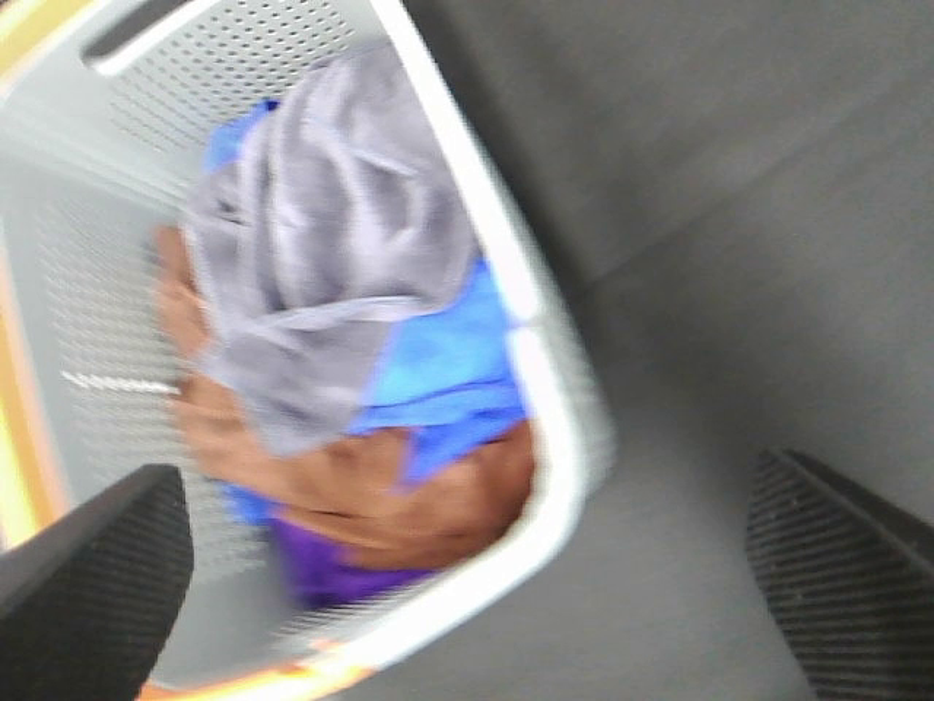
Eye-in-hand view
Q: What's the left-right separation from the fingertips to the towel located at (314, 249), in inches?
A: 3.5 inches to the left
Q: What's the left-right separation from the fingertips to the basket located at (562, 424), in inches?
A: 1.5 inches to the right
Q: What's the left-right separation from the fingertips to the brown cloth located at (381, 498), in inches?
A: 1.7 inches to the left
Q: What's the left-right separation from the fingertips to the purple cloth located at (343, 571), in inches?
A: 2.8 inches to the left
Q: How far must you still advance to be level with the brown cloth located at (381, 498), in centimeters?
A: 25.1 centimeters
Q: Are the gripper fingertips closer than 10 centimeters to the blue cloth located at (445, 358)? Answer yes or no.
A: no
